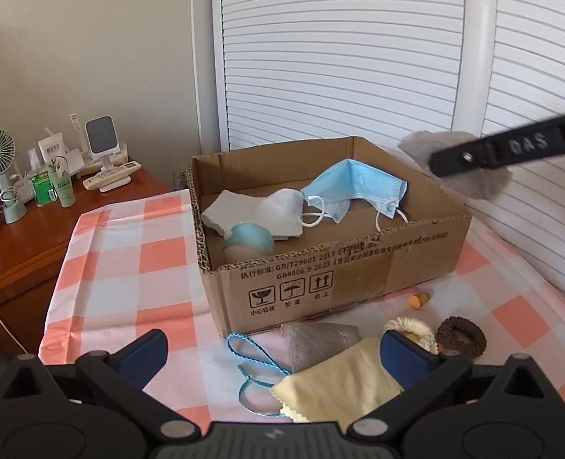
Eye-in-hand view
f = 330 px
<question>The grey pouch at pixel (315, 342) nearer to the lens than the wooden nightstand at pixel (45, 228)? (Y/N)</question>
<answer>Y</answer>
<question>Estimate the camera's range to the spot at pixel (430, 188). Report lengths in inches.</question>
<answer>13</answer>
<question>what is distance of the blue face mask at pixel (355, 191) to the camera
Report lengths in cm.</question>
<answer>42</answer>
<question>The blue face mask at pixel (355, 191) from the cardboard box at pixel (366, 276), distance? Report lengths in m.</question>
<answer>0.17</answer>
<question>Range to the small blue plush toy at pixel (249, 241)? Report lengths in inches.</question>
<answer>11</answer>
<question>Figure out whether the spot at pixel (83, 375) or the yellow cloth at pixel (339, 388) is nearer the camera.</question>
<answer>spot at pixel (83, 375)</answer>
